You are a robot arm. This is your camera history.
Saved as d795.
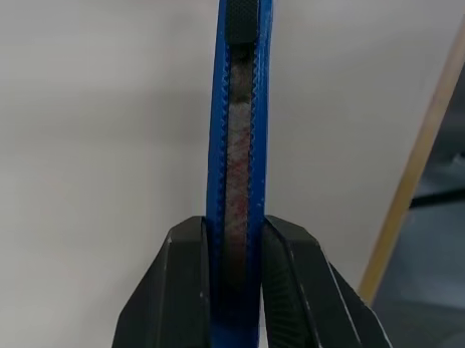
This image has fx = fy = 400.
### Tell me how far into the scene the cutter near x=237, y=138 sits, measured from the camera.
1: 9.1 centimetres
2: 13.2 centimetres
1

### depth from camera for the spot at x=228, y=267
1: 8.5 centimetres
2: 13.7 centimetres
1

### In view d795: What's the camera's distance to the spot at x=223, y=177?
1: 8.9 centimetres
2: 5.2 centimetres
1

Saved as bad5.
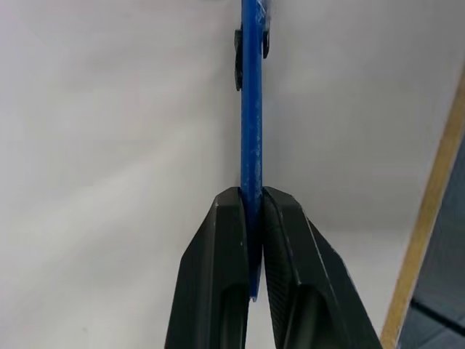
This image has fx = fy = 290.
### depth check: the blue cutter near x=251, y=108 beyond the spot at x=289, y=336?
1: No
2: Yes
2

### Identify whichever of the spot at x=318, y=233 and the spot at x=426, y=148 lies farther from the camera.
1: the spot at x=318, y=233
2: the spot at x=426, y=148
2

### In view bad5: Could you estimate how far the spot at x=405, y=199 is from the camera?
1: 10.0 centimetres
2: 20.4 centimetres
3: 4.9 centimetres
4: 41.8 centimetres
1

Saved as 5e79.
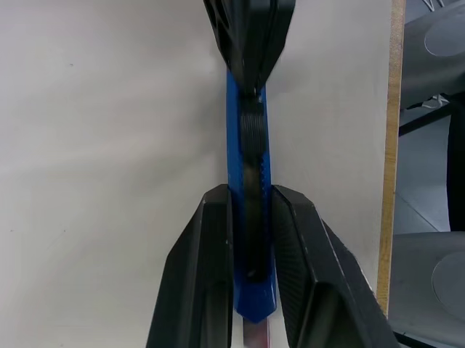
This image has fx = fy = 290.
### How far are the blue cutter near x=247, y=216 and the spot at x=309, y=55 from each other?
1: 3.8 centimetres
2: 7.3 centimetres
2

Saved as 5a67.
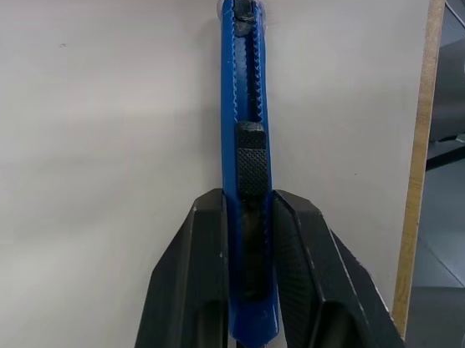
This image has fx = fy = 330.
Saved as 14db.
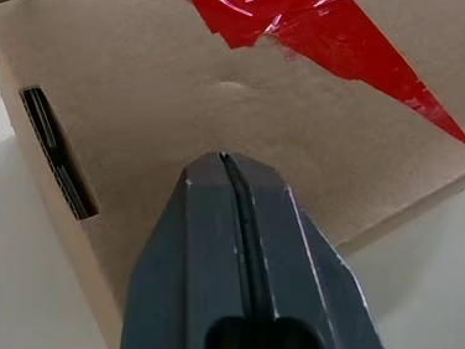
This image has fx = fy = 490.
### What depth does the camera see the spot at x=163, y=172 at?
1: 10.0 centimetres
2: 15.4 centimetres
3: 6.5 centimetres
1

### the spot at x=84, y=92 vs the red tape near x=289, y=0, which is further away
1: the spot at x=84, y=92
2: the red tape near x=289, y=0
2

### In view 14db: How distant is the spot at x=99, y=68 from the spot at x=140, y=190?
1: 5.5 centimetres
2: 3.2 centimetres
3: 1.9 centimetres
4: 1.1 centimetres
2

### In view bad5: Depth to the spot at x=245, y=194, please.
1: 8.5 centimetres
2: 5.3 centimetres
1

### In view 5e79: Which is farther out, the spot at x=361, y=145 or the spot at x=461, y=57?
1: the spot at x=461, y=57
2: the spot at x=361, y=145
1

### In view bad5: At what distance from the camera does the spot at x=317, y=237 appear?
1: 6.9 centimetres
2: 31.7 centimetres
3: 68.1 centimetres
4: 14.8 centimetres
1

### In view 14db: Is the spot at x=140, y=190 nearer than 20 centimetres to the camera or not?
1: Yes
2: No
1

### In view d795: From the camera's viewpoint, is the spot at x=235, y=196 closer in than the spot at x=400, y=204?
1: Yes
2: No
1

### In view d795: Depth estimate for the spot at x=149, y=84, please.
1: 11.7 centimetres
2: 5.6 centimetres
1

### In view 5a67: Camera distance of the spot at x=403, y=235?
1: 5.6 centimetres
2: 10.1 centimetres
2

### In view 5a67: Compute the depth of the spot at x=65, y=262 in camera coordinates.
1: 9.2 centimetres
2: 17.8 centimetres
1

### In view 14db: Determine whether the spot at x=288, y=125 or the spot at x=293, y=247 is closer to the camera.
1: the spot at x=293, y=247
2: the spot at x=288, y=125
1

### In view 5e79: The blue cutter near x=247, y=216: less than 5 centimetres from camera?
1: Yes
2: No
2

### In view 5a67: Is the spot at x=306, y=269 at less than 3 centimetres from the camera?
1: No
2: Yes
1

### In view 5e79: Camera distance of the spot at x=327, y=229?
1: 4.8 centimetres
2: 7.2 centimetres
2

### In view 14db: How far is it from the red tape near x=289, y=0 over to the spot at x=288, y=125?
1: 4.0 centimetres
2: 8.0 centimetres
1

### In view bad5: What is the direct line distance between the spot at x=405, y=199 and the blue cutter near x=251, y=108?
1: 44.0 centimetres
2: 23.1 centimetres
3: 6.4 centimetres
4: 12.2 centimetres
3

